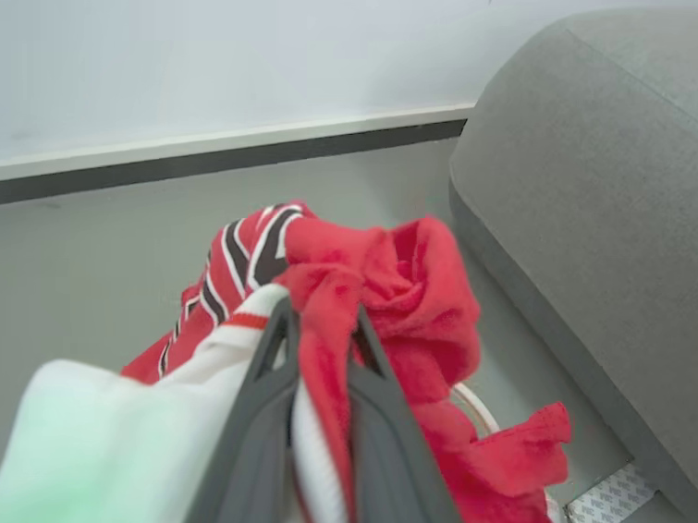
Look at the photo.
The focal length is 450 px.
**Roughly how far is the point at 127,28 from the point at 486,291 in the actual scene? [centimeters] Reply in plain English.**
The distance of the point at 127,28 from the point at 486,291 is about 58.2 cm.

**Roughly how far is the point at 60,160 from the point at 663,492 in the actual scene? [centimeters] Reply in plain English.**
The distance of the point at 60,160 from the point at 663,492 is about 82.9 cm.

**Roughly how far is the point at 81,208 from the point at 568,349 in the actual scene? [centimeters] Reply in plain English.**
The distance of the point at 81,208 from the point at 568,349 is about 66.4 cm.

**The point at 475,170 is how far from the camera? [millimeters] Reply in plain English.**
Looking through the camera, the point at 475,170 is about 592 mm away.

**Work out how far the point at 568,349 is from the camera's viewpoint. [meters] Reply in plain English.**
The z-distance from the camera to the point at 568,349 is 0.540 m.

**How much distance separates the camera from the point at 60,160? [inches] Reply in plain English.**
The camera sees the point at 60,160 at a depth of 22.6 in.

